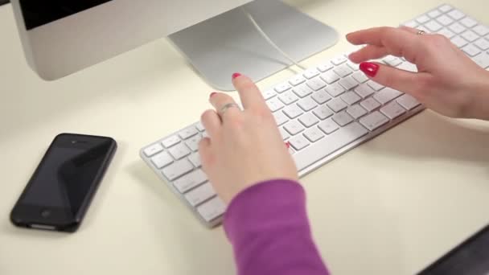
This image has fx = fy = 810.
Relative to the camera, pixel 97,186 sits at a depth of 72.6 cm.
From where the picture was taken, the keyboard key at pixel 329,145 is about 74.4 cm away.
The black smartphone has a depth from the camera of 71.5 cm.
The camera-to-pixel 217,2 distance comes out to 78.9 cm.
